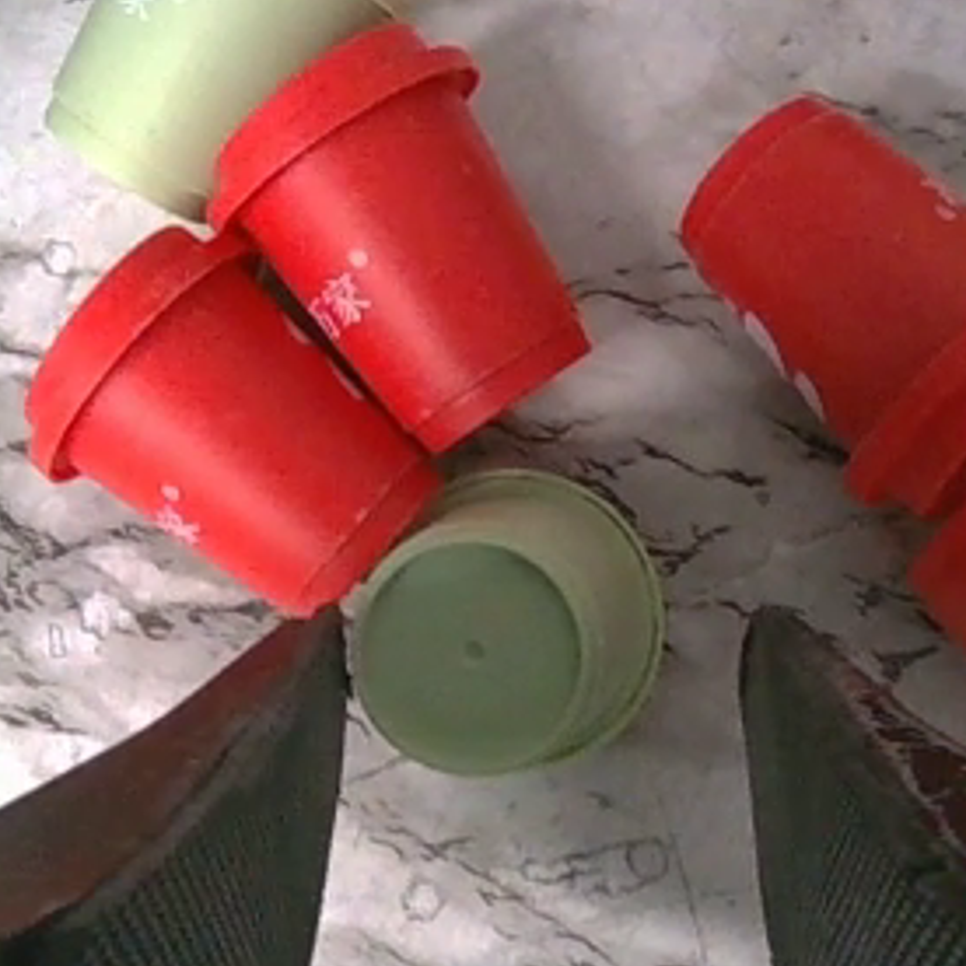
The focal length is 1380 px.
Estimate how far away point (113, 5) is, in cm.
16.0
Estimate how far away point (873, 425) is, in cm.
14.9
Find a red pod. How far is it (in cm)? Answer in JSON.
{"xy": [365, 180], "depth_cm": 15.0}
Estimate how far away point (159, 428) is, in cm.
15.1
